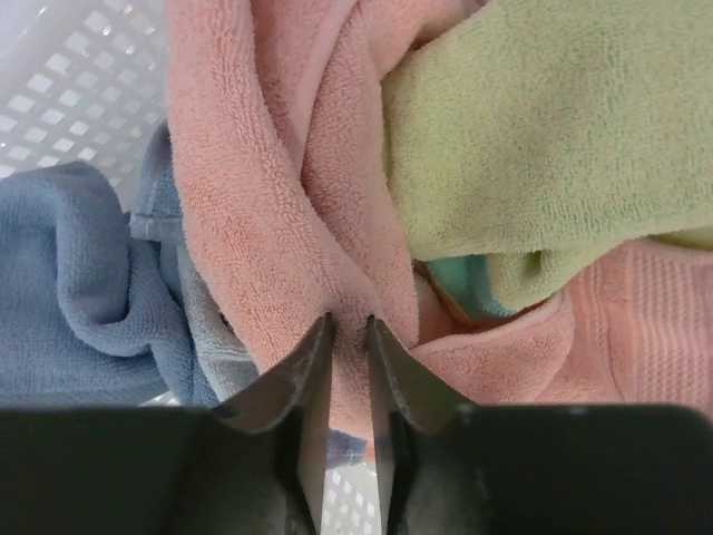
Which is the far one, the spot at pixel (648, 44) or the spot at pixel (690, 488)?

Farther: the spot at pixel (648, 44)

Give me the range from the camera to the spot at pixel (256, 278).

Approximately 5.4 in.

What's the camera depth reading for the spot at pixel (193, 125)?

The camera is 5.0 in from the spot at pixel (193, 125).

